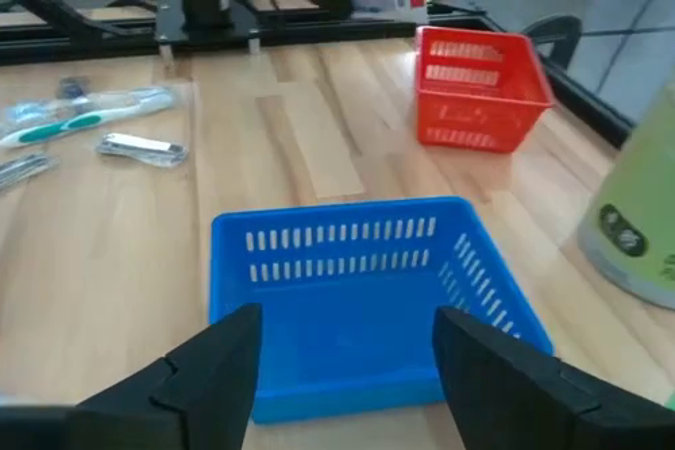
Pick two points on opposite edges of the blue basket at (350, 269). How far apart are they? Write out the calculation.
Actual size ≈ 11.4 cm
Edges: (367, 203), (389, 407)
Size in pixels = √((389 − 367)² + (407 − 203)²) = 205 px
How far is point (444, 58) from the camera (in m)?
0.477
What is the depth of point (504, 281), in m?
0.227
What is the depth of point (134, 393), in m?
0.063
